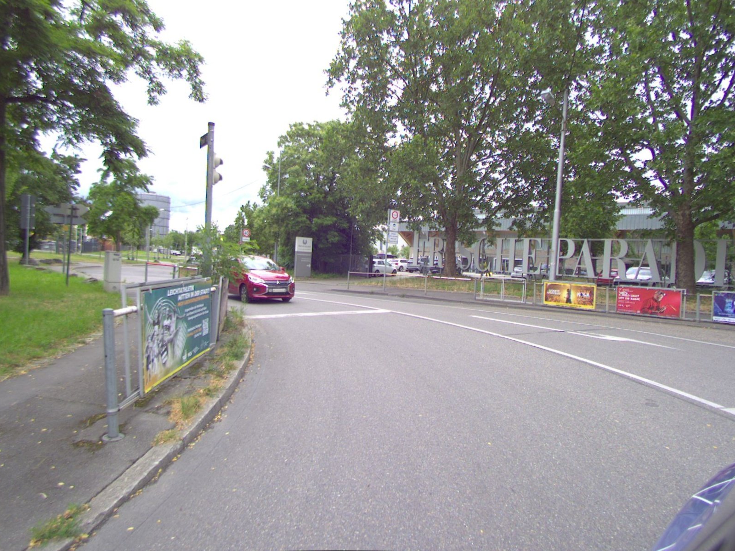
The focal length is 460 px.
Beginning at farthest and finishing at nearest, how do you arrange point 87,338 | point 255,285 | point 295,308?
point 255,285 → point 295,308 → point 87,338

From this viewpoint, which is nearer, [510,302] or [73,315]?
[73,315]

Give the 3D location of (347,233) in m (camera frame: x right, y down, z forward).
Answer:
(-2.09, -4.10, 45.52)

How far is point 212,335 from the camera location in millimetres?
6002

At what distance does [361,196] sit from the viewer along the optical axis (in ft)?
85.5

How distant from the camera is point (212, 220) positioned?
692 cm

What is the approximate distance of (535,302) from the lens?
62.1ft

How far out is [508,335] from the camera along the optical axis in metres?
9.15

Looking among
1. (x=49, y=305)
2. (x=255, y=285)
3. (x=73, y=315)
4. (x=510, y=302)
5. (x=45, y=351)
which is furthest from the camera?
(x=510, y=302)

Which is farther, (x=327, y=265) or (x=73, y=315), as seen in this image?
(x=327, y=265)

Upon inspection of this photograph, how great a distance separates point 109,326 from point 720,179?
884 inches

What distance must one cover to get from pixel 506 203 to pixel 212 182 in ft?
82.5

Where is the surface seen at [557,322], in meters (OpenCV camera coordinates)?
(4.68, 1.11, 11.60)

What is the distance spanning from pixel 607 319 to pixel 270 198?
27.0 meters

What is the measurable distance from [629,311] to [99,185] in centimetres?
5787

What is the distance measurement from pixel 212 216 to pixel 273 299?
287 inches

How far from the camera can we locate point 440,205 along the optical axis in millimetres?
29701

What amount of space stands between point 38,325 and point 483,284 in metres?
20.8

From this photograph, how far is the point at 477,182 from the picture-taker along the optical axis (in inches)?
1013

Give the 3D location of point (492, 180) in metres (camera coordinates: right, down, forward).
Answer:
(6.81, -5.01, 25.35)

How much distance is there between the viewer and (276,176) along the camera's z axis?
124 ft

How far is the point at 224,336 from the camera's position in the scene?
725 centimetres
